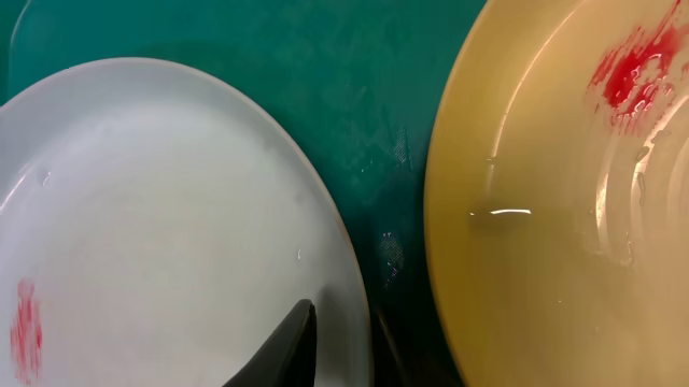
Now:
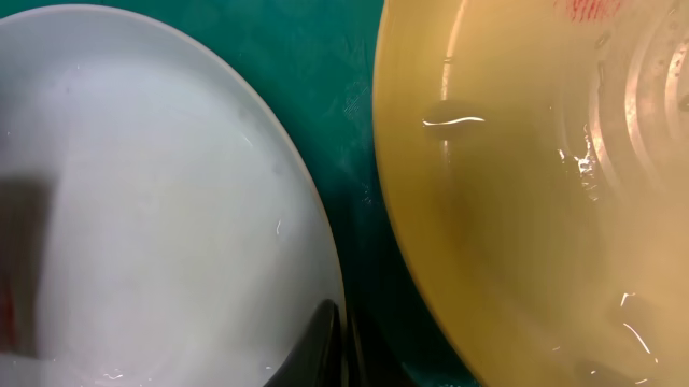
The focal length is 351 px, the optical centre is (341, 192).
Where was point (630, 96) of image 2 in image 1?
[671, 210]
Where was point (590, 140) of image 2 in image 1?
[631, 245]
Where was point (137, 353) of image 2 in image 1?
out of view
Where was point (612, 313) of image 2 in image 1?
out of view
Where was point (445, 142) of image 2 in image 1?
[486, 238]
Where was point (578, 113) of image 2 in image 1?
[619, 220]
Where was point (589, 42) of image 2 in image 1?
[628, 155]
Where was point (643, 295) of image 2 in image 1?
out of view
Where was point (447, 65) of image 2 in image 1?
[491, 165]
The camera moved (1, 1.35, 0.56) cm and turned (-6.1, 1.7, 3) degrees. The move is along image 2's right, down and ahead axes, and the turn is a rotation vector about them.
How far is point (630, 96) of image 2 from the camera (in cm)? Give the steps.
In image 1: (671, 210)
Lens distortion: small
With the camera's turn undone = (671, 210) rotated by (6.1, -1.7, -3) degrees = (652, 156)
Disparity in y = 156 − 96 = 60 px
Pixels from centre = 156 − 192 = -36 px
Depth = (focal length × move down − pixels from centre × move ahead) ÷ disparity = (351 × 1.35 − (-36) × 0.56) ÷ 60 = (473.85 − (-20.16)) ÷ 60 = 494.01 ÷ 60 = 8.2 cm
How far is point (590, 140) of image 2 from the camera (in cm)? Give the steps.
In image 1: (631, 245)
Lens distortion: small
With the camera's turn undone = (631, 245) rotated by (6.1, -1.7, -3) degrees = (613, 192)
Disparity in y = 192 − 140 = 52 px
Pixels from centre = 192 − 192 = 0 px
Depth = (focal length × move down − pixels from centre × move ahead) ÷ disparity = (351 × 1.35 − 0 × 0.56) ÷ 52 = (473.85 − 0) ÷ 52 = 473.85 ÷ 52 = 9.1 cm
